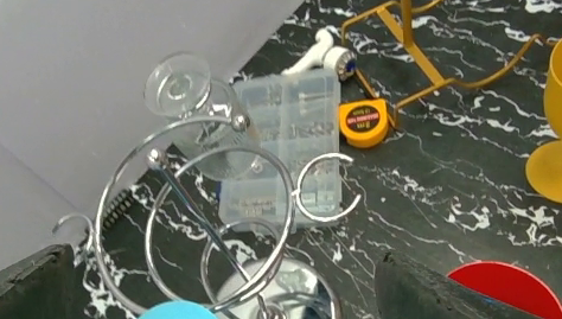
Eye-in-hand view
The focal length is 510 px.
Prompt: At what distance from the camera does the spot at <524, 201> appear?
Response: 0.547 m from the camera.

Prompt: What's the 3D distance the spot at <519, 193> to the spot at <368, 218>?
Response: I get 0.155 m.

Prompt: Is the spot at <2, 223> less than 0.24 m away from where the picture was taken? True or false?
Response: false

